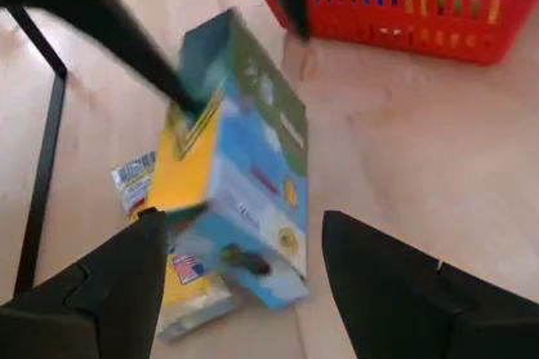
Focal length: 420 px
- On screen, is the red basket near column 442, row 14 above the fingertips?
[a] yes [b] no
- [a]
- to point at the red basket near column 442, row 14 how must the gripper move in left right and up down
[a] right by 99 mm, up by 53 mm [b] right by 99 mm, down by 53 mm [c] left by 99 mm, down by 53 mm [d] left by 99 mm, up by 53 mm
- [a]
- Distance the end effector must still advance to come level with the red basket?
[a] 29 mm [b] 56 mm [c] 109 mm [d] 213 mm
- [c]
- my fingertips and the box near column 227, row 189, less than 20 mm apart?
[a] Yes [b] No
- [b]
